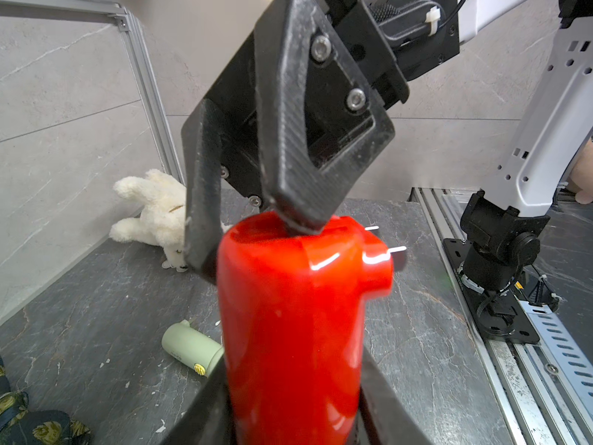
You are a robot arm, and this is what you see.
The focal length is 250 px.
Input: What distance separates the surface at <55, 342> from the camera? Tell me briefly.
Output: About 37.3 centimeters from the camera.
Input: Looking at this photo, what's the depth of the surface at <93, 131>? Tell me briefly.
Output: The camera is 55.0 centimeters from the surface at <93, 131>.
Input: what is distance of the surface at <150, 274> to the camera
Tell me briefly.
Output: About 47.5 centimeters.
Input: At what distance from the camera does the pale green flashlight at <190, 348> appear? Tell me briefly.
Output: 32.1 centimeters or so.
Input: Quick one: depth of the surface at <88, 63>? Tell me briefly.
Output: That's 52.6 centimeters.
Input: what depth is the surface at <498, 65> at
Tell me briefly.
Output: Looks like 53.4 centimeters.
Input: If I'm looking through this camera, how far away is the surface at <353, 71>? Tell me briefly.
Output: Approximately 8.9 centimeters.
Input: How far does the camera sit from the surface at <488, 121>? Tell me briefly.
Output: 59.5 centimeters, roughly.
